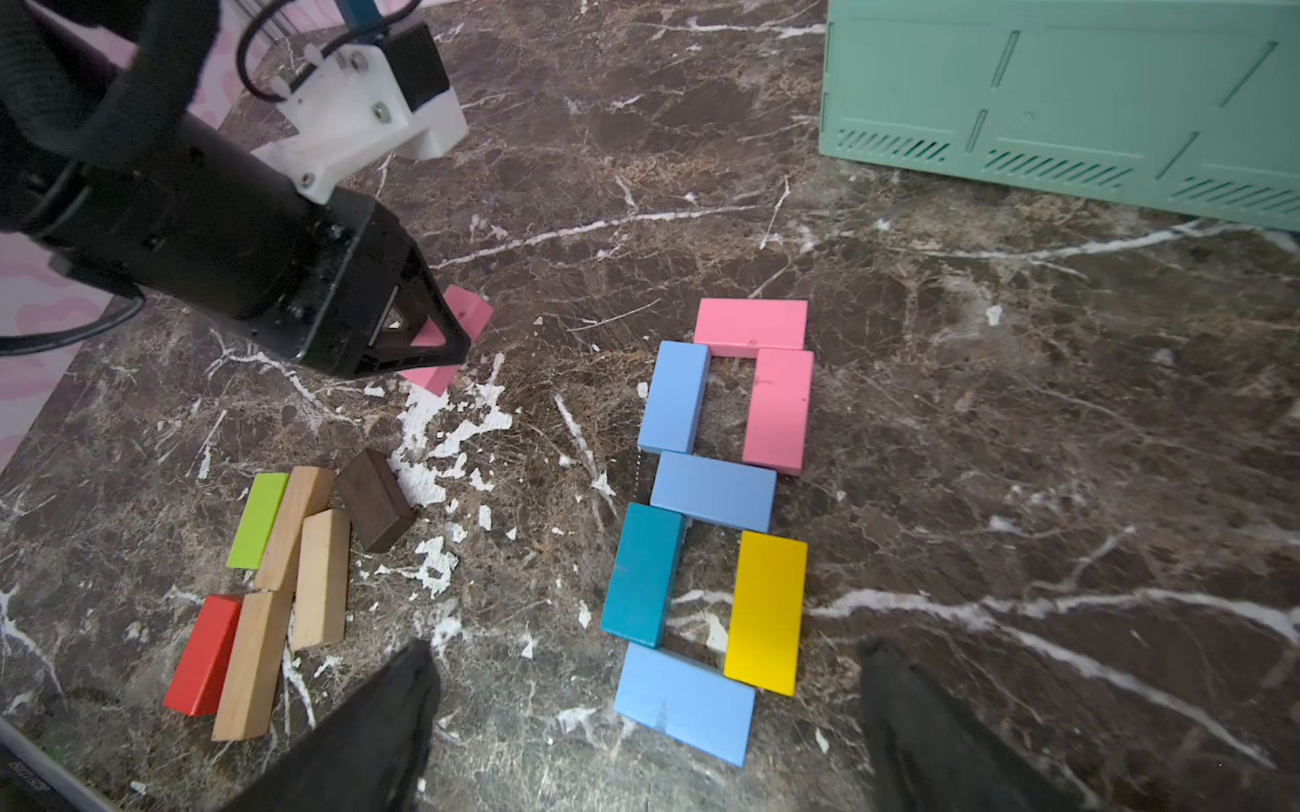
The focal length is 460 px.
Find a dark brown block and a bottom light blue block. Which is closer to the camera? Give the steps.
Dark brown block: pixel (381, 511), depth ≈ 28.4 cm
Bottom light blue block: pixel (674, 695), depth ≈ 20.5 cm
Comparison: 20.5 < 28.4
Closer to the camera: bottom light blue block
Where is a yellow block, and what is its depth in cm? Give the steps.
Position in the image: (765, 613)
Edges: (732, 608), (801, 617)
Apparent span = √((801 - 732)² + (617 - 608)²) = 70 px
True span ≈ 3.0 cm
Depth = focal length · true span / apparent span = 460 · 3.0 / 70 = 19.7 cm
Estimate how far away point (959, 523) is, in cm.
21.0
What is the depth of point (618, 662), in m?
0.230
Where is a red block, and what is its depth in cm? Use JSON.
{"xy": [200, 672], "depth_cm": 28.1}
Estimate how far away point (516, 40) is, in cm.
44.7
